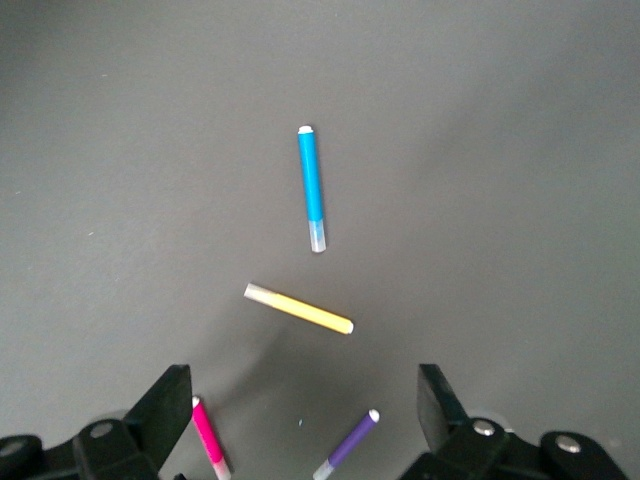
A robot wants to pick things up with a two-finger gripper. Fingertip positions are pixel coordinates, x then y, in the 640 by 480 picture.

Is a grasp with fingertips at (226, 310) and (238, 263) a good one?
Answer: No

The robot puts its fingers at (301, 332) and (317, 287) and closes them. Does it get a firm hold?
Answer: Yes

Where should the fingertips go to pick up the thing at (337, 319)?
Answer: [[295, 320], [306, 293]]

